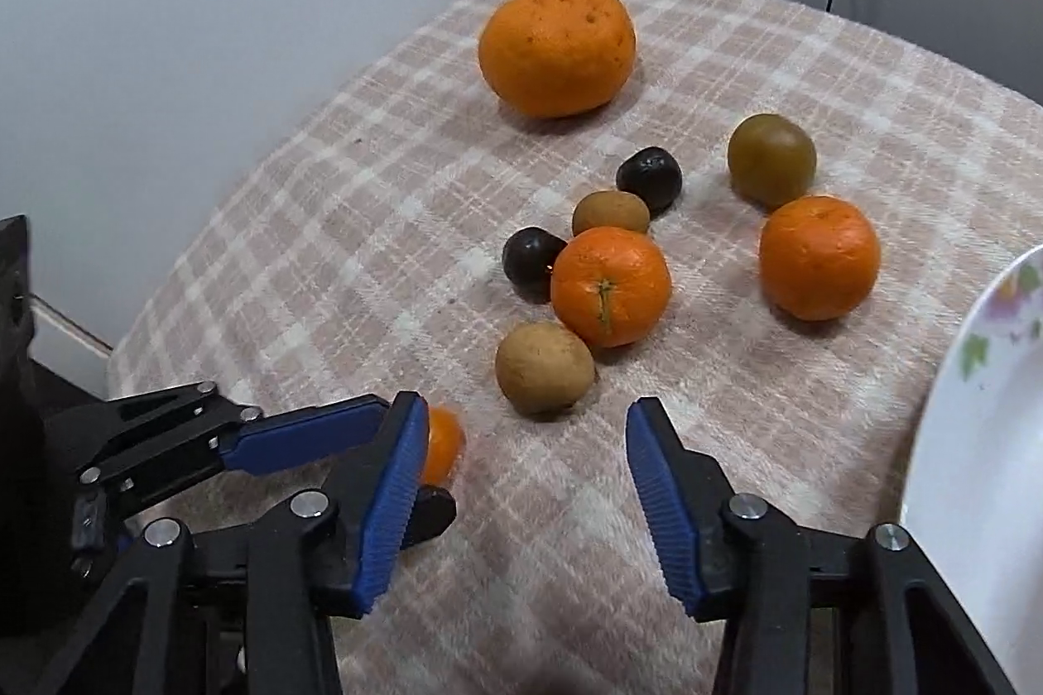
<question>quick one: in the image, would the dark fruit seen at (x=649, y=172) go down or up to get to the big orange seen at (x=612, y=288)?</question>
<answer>Down</answer>
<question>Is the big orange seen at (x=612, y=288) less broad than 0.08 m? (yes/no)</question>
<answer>Yes</answer>
